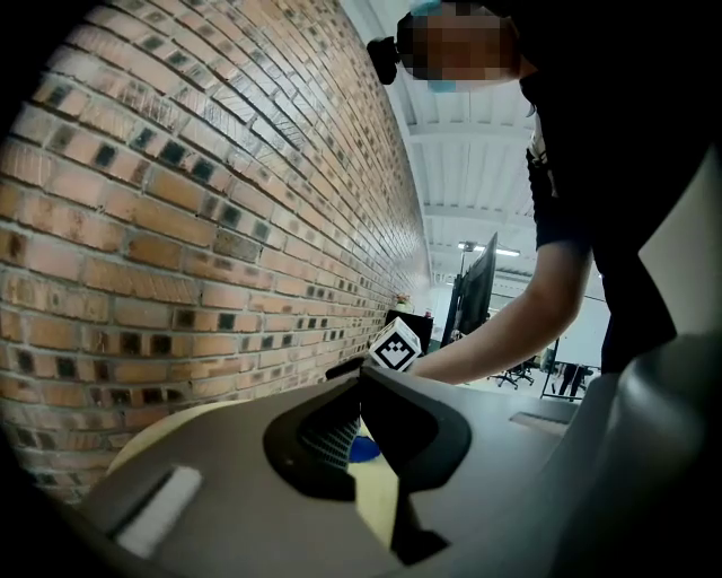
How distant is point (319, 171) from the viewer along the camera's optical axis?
53.0 centimetres

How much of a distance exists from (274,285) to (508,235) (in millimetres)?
4650

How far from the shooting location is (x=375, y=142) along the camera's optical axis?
829 millimetres

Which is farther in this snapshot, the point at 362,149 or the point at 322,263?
the point at 362,149

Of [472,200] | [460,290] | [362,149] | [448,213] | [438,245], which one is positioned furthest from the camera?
[438,245]

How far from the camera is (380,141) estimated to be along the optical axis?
890 mm

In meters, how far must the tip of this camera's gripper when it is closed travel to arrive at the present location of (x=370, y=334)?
1.244

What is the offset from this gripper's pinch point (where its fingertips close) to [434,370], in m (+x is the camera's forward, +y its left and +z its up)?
(0.164, -0.124, -0.099)

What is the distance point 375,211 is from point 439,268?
436.0 cm

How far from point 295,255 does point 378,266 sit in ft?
2.514

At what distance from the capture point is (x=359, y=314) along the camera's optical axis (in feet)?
3.433

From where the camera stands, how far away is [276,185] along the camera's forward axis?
1.325 ft

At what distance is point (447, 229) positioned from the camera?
375.9cm

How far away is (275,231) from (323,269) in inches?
10.07

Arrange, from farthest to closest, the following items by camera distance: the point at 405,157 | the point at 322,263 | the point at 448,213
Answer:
the point at 448,213
the point at 405,157
the point at 322,263

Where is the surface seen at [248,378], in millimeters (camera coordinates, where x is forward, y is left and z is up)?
(417, 336, -277)

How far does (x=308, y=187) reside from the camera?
1.661 feet

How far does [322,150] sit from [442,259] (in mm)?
4869

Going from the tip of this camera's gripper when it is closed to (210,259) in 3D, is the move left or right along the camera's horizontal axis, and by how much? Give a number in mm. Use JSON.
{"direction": "left", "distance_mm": 337}

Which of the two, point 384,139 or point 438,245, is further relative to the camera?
point 438,245

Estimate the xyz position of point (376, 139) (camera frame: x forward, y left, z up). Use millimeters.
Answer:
(831, -88, 880)

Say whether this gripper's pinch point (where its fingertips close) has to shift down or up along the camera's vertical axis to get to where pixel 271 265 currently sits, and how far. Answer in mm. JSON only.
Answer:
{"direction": "up", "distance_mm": 112}

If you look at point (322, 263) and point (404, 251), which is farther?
point (404, 251)

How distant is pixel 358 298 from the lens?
0.998 m

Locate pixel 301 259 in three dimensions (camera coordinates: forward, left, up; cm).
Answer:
(55.0, 20.0, 9.2)

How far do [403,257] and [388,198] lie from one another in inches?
32.33

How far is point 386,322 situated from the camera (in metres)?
1.656
